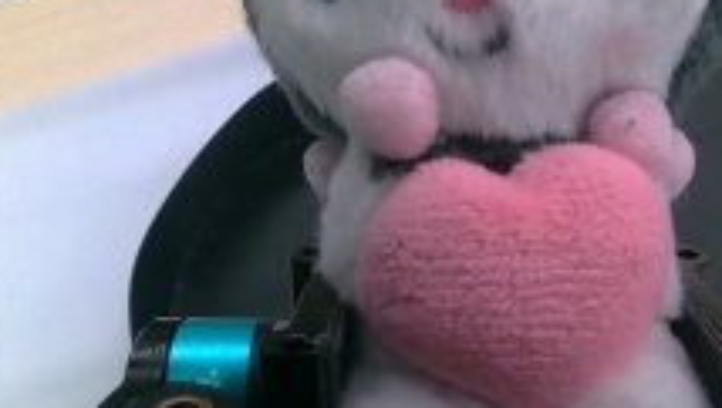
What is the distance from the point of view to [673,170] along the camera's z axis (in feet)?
0.206

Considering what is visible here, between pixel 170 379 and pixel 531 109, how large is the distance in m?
0.049

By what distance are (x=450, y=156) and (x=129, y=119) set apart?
23.4 centimetres

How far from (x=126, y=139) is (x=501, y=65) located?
0.760 ft

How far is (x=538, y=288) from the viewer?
0.173 feet

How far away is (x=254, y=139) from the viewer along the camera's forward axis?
0.239 meters

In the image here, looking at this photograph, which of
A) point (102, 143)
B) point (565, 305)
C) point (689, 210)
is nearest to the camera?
point (565, 305)

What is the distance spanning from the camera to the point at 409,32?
6.1 cm

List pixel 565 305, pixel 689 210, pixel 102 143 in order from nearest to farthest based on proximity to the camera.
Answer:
1. pixel 565 305
2. pixel 689 210
3. pixel 102 143

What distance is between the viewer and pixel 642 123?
61 millimetres

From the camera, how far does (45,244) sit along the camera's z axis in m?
0.251

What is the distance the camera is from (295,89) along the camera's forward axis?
0.073 meters

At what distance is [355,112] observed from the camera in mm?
62

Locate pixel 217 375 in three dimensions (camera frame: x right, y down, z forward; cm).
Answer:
(-1.5, 1.9, 8.0)

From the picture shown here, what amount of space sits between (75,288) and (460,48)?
209 millimetres

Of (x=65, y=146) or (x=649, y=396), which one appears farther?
(x=65, y=146)

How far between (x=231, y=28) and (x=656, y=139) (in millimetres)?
281

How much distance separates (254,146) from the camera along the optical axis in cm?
24.1

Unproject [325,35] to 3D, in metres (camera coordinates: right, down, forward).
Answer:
(-0.003, -0.015, 0.066)

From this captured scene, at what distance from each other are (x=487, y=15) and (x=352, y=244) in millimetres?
22

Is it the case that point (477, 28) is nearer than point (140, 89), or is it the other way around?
point (477, 28)

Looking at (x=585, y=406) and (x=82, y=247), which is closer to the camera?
(x=585, y=406)

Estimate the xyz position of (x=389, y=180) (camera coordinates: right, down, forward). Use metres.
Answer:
(0.003, -0.002, 0.063)
